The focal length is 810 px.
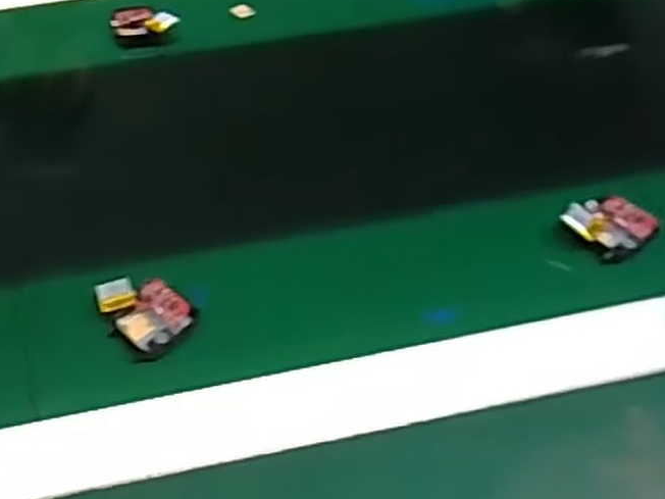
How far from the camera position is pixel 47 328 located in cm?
44.8

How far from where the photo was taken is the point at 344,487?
43.5 cm

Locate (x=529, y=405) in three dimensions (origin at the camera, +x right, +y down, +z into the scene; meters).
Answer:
(0.091, 0.076, 0.466)

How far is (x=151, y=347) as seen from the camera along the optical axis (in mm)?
452

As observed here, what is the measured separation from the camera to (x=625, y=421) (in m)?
0.474

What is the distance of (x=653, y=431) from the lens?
47.5 cm

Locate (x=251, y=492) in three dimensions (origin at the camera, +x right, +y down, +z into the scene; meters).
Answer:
(-0.044, 0.118, 0.420)

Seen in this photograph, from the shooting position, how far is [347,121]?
898 millimetres

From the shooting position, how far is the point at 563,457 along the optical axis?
45.6 cm

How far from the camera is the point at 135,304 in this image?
0.465 metres

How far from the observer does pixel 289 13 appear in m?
0.722

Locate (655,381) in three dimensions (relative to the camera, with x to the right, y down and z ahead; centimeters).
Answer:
(15.4, 6.3, 48.6)
